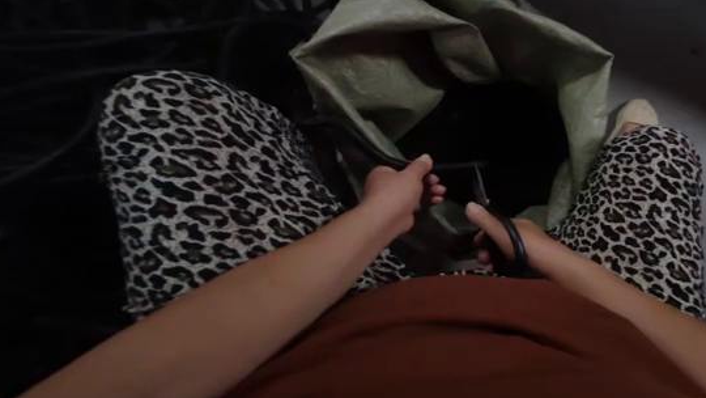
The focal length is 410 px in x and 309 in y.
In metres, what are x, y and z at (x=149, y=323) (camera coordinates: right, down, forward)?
(-0.098, 0.084, 0.285)

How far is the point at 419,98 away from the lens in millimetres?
606

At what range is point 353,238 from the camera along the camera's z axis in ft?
1.180

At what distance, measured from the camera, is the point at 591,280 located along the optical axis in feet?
1.039

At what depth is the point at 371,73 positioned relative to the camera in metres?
0.546

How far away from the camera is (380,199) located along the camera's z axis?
0.389 metres

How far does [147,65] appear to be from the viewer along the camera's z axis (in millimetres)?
668

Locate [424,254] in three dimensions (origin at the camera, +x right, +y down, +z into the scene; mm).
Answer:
(104, 109, 633)

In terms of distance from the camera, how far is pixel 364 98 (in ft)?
1.851

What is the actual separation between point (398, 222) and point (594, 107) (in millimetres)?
322

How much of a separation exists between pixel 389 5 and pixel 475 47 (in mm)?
135

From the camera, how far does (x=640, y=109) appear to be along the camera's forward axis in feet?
2.364

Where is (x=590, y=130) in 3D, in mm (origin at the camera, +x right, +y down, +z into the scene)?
(296, -113, 466)

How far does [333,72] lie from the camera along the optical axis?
527 millimetres
